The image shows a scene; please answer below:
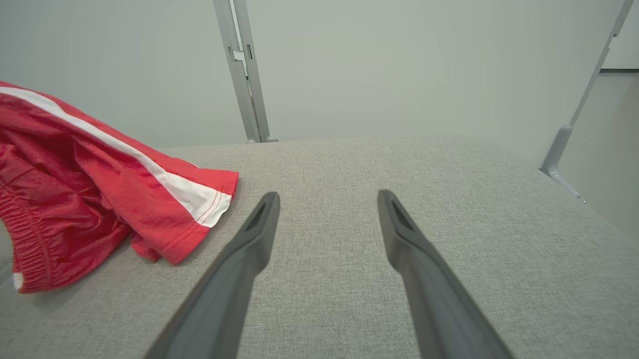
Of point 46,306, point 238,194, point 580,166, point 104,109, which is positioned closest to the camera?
point 46,306

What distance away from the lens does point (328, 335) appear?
169mm

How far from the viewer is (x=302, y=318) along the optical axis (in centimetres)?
17.9

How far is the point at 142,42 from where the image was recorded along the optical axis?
62.7 cm

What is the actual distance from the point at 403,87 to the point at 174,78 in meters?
0.641

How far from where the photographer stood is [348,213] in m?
0.265

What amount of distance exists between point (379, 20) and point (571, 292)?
64.4 centimetres

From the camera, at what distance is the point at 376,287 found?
19.5cm

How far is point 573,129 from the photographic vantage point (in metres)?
0.724

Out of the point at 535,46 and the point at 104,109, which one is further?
the point at 104,109

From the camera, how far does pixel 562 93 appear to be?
2.234ft

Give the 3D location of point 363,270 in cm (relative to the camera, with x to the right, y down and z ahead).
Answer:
(3.7, 7.7, 20.7)

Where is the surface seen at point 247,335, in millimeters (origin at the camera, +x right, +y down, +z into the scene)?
(-50, 110, 171)

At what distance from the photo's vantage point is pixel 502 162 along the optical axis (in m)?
0.351

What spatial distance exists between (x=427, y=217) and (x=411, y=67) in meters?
0.551

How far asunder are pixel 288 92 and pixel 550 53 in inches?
28.12

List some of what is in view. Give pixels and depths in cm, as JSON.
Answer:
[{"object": "shorts", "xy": [89, 184], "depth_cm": 21.3}]
